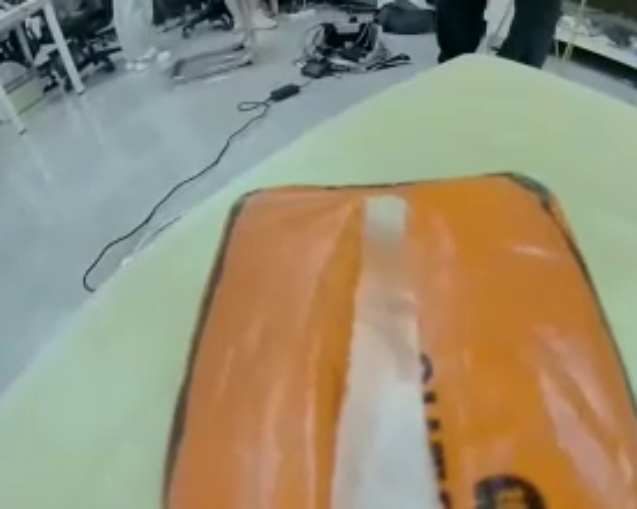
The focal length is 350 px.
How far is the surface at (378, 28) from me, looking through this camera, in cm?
~173.5 centimeters.
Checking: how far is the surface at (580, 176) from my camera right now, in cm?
~19.4 centimeters.
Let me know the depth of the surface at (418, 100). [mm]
~284 millimeters.
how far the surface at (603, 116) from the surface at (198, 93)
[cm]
~177.0 centimeters.
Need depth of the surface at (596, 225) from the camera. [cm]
~16.0 centimeters.
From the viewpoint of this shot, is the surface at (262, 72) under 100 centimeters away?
No.
